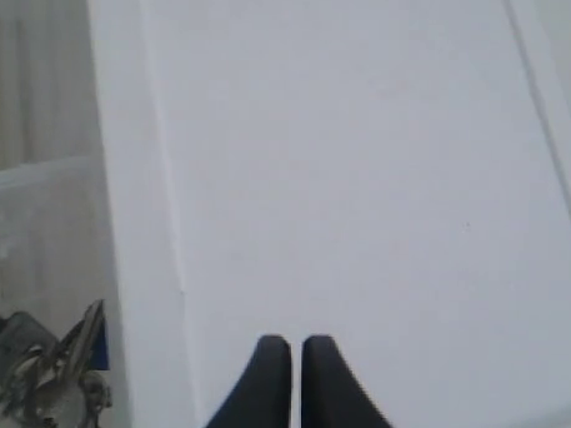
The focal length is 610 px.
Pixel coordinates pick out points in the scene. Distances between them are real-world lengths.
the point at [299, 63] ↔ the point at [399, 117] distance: 2 inches.
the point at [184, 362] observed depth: 8 inches.
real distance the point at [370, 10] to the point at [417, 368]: 7 inches.
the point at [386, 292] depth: 9 inches.
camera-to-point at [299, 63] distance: 10 inches.
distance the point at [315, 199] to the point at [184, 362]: 3 inches.
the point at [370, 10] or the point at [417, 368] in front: The point at [417, 368].
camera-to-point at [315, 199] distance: 9 inches.
